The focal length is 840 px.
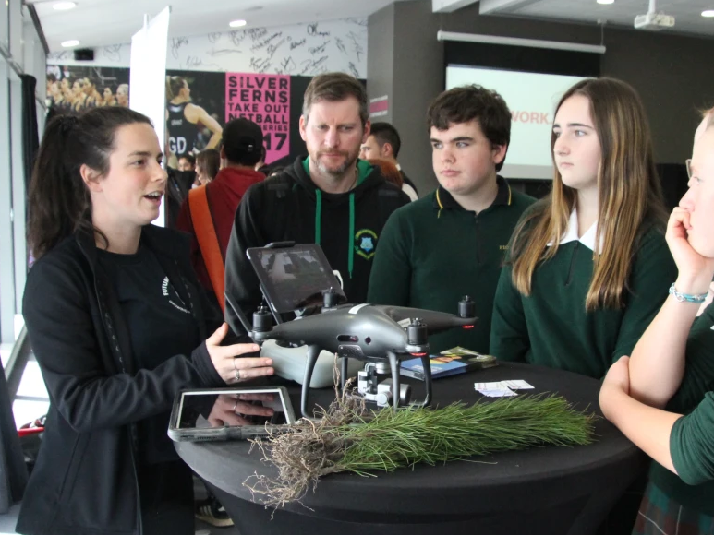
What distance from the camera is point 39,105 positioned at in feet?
27.4

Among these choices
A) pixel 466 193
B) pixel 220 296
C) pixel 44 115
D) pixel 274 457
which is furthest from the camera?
pixel 44 115

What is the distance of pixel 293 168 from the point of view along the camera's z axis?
9.00ft

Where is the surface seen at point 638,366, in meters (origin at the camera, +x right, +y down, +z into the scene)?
(0.50, 0.18, 1.45)

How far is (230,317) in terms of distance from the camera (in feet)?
7.74

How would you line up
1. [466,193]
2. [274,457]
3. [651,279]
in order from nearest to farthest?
[274,457] < [651,279] < [466,193]

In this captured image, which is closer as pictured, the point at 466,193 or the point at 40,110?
the point at 466,193

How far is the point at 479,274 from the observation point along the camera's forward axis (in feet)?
7.78

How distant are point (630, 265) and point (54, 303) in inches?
47.0

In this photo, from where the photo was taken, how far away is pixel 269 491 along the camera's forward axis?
1.13m

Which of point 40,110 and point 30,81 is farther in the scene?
point 40,110

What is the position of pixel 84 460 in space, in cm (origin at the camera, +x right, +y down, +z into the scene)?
(-55, 39, 173)

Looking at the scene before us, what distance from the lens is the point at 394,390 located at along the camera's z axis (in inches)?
53.3

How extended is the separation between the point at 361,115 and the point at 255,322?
4.66 ft

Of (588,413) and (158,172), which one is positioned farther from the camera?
(158,172)

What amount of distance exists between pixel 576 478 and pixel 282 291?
0.62 meters

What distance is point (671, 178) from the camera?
9.64 meters

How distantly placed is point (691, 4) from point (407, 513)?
895 centimetres

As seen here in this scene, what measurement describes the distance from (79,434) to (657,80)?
415 inches

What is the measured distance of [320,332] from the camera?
4.69ft

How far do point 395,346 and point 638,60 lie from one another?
10.4 m

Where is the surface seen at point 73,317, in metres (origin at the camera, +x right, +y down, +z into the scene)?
(-0.56, 0.10, 1.70)

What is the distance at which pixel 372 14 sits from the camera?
10161 millimetres
